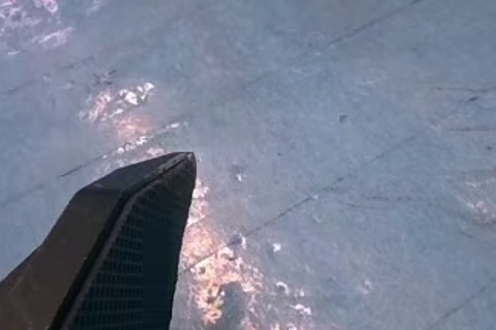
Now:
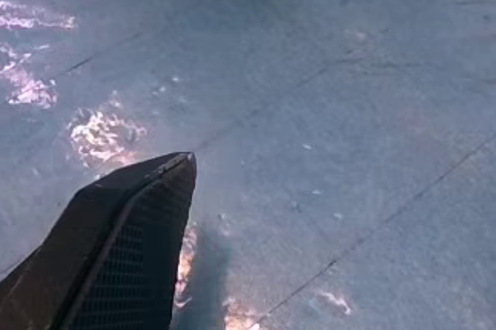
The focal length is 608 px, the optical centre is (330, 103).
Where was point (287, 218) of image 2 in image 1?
out of view
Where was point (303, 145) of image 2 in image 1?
[276, 284]
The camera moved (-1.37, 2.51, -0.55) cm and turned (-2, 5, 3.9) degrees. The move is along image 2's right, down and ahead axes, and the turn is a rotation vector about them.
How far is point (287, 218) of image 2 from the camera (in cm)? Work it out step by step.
Same point in image 1: out of view, so can't triangulate
Depth by eye ~ 12.0 cm
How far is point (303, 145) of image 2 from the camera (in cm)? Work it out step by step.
Same point in image 1: (276, 284)
Lens distortion: small
Without the rotation = (276, 284) rotated by (2, -5, -3.9) degrees = (235, 268)
Parallax in y = 268 - 145 = 123 px
Pixels from centre = 268 - 103 = 165 px
Depth = (focal length * move down - pixels from centre * move ahead) / parallax = (608 * 2.51 - 165 * (-0.55)) / 123 = (1526.08 - (-90.75)) / 123 = 1616.83 / 123 = 13.1 cm
